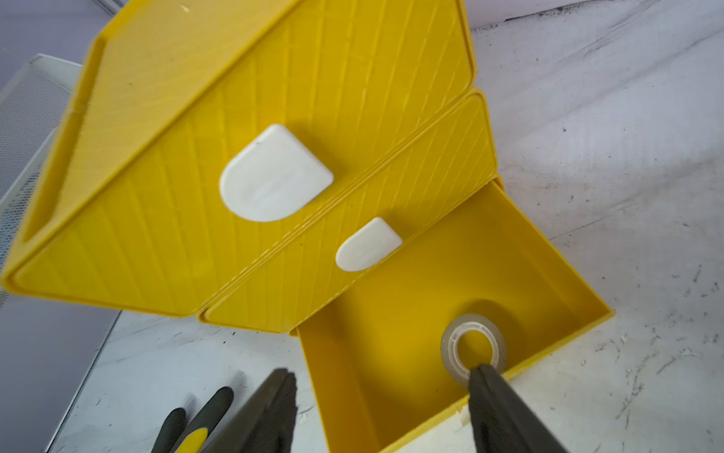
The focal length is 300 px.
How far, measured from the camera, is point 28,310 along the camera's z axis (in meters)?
0.493

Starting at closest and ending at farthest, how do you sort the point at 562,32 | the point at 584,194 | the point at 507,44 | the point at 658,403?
the point at 658,403 < the point at 584,194 < the point at 562,32 < the point at 507,44

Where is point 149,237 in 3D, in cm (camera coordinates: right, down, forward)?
(-8.1, 0.4, 12.0)

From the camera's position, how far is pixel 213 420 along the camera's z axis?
298 millimetres

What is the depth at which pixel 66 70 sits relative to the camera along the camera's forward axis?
42.0cm

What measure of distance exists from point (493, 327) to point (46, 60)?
2.034 feet

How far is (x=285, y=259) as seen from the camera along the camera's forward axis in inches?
6.48

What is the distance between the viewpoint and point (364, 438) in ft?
0.751

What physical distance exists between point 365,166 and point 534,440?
0.106 metres

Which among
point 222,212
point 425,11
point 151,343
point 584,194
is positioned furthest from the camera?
point 151,343

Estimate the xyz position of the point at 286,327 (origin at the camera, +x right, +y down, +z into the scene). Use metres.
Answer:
(-0.052, 0.066, 0.215)

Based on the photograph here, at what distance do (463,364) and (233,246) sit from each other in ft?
0.579

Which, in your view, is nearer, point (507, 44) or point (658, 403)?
point (658, 403)

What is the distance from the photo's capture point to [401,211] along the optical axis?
0.574 ft

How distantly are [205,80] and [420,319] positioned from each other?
8.84 inches

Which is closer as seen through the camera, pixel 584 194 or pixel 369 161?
pixel 369 161

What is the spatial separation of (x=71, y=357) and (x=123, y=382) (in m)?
0.186

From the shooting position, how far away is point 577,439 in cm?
18.4

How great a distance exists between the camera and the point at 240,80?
0.300 ft

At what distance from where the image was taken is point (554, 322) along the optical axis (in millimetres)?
207

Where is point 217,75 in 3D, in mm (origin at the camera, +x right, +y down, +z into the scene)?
(-42, -42, 89)

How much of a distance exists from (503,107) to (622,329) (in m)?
0.209

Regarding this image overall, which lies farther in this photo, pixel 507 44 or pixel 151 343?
pixel 151 343
